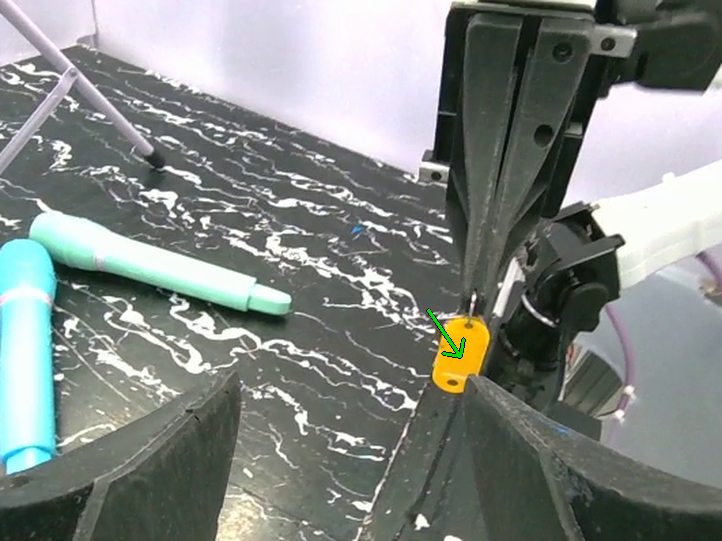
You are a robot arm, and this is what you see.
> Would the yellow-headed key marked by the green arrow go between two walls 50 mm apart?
yes
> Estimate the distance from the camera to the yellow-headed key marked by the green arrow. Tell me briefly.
About 256 mm.
